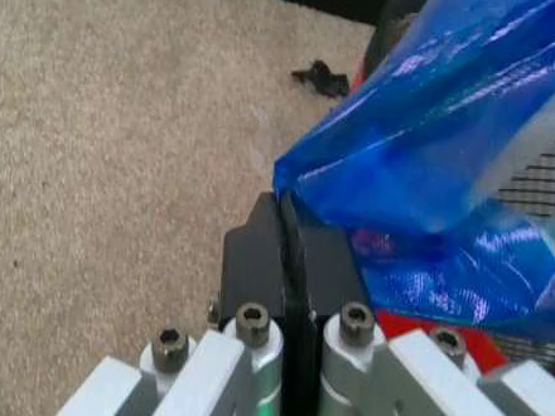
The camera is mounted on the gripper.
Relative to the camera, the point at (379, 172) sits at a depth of 12.1 cm.
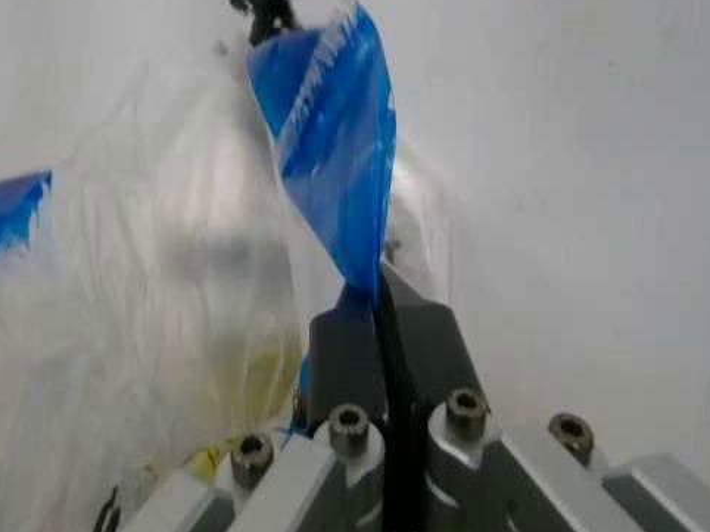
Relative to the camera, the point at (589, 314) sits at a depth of 42.9 cm.
